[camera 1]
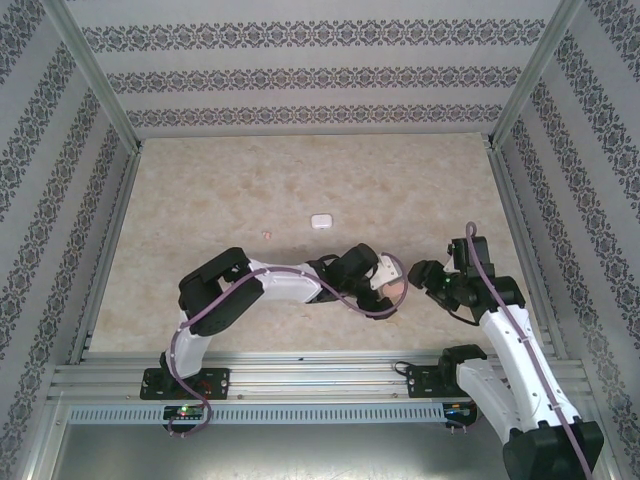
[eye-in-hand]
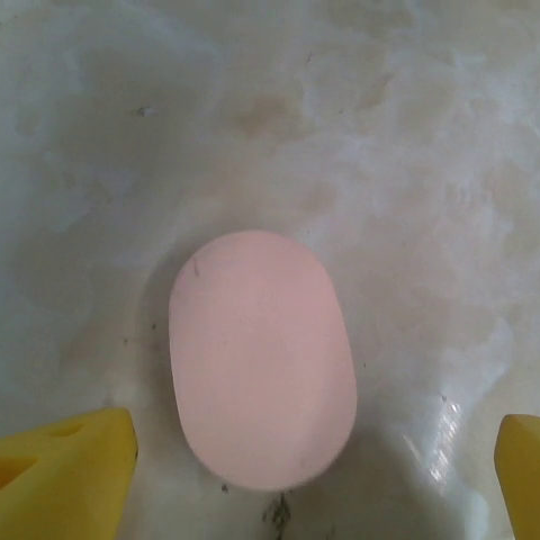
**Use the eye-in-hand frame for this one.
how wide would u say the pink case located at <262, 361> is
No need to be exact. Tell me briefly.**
4 centimeters

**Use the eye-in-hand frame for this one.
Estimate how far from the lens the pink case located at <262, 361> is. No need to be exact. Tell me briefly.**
Roughly 10 centimeters from the viewpoint.

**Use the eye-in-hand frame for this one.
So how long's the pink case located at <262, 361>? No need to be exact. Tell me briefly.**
Looks like 6 centimeters.

